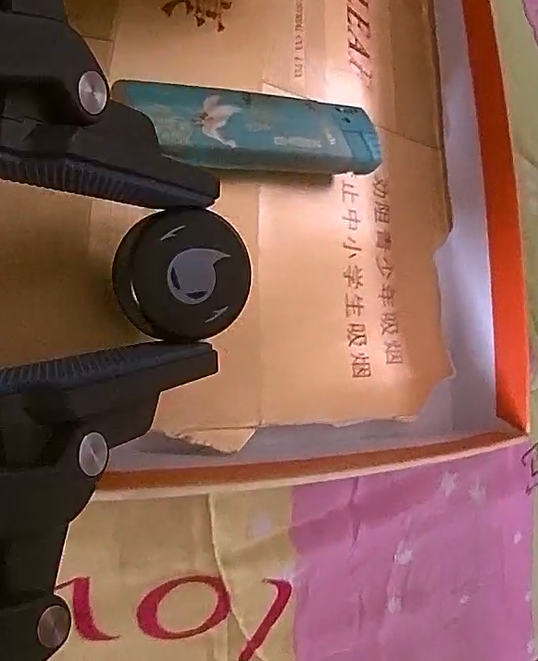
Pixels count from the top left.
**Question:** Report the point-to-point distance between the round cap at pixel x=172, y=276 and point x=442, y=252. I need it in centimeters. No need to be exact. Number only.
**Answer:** 12

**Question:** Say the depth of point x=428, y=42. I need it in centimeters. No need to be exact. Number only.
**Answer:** 21

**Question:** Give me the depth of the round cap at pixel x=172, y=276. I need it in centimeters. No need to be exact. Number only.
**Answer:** 12

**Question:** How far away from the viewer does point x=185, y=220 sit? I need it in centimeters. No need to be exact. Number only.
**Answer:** 12

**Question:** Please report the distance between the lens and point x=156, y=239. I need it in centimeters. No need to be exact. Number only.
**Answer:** 12

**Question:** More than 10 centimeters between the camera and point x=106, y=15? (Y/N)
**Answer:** Y

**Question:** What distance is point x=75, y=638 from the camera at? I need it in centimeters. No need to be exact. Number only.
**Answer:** 13

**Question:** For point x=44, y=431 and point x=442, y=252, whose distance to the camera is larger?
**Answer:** point x=442, y=252

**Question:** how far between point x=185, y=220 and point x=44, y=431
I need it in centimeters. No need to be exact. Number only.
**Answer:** 6

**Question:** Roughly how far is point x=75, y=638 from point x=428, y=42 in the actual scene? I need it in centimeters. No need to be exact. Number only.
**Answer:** 25

